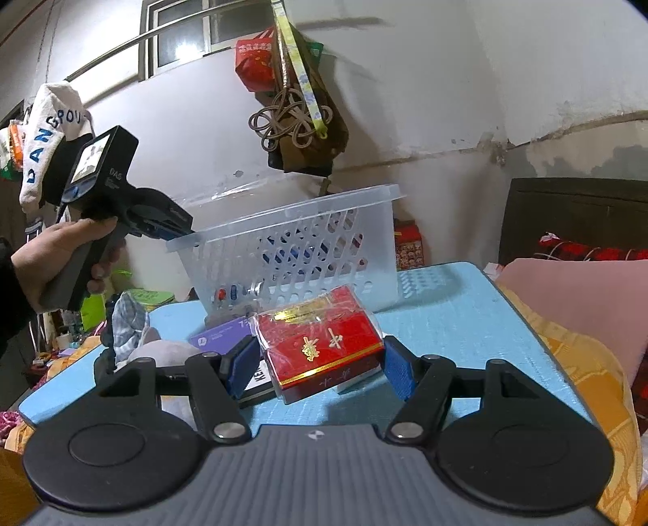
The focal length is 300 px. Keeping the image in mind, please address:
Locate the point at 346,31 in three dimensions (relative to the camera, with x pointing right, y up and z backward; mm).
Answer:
(113, 1050, -1010)

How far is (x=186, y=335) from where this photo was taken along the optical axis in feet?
1.269

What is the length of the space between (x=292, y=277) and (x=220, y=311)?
10.0cm

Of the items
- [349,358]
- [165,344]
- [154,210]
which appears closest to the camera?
[349,358]

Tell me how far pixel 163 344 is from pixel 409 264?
1122 mm

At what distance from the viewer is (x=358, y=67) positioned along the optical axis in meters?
1.055

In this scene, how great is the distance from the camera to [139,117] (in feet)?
3.617

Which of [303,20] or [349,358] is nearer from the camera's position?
[349,358]

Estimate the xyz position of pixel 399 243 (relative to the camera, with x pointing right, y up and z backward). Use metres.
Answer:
(0.317, 0.111, -1.169)

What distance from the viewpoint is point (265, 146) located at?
976mm

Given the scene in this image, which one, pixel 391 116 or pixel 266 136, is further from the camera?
pixel 391 116

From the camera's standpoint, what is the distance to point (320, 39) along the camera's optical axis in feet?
3.356

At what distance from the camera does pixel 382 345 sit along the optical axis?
122mm

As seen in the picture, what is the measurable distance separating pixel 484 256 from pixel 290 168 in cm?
92.4

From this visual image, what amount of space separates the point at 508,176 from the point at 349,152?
2.422ft

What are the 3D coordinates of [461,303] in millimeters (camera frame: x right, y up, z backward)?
(149, -34, -291)

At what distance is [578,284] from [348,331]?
0.736 metres

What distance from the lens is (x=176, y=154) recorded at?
1.146 meters

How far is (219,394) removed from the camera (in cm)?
7.2

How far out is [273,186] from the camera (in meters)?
1.169

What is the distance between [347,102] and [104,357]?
1212mm

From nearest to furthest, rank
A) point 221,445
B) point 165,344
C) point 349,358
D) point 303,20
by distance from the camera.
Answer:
point 221,445, point 349,358, point 165,344, point 303,20
